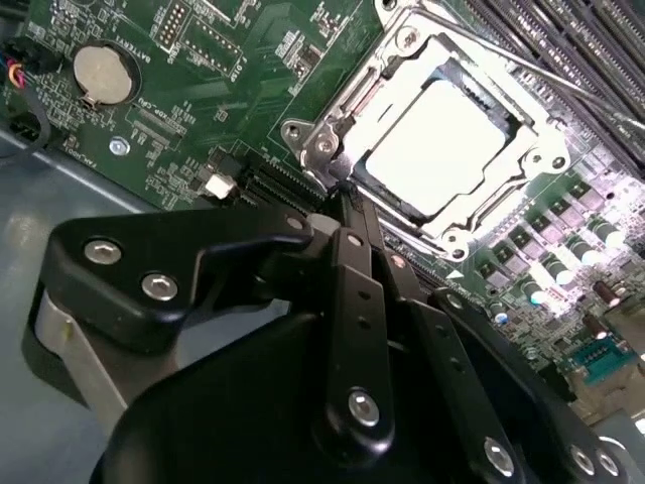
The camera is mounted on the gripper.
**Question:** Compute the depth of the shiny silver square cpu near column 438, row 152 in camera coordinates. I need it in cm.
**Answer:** Roughly 15.4 centimeters.

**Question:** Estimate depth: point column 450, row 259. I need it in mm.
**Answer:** It's about 188 millimeters away.

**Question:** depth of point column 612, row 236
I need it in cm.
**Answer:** Roughly 17.3 centimeters from the viewpoint.

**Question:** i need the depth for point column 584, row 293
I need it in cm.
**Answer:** Estimated at 20.1 centimeters.

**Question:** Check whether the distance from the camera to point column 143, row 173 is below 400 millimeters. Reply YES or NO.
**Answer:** YES

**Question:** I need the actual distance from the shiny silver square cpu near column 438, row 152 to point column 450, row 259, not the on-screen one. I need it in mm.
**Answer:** approx 57 millimeters

